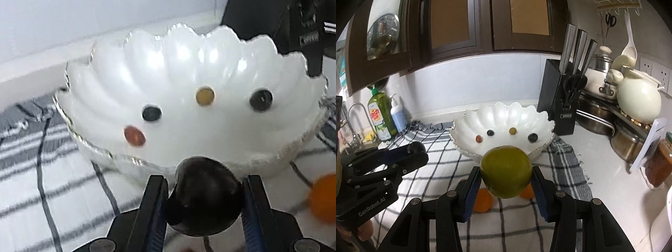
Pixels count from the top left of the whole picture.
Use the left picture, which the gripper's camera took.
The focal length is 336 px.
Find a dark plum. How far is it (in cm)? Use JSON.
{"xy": [205, 203], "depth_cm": 10.9}
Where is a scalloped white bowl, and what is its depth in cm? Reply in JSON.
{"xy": [110, 77], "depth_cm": 40.7}
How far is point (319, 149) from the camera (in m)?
0.36
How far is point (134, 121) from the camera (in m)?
0.38
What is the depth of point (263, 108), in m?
0.40
